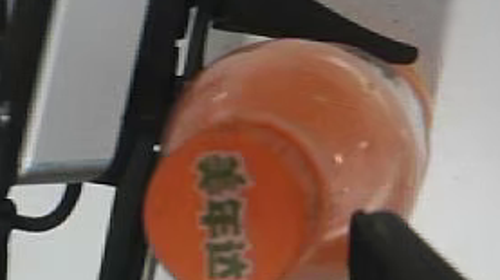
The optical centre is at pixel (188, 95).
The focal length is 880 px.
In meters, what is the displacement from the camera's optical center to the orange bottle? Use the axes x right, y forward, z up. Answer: (0.023, 0.189, -0.009)
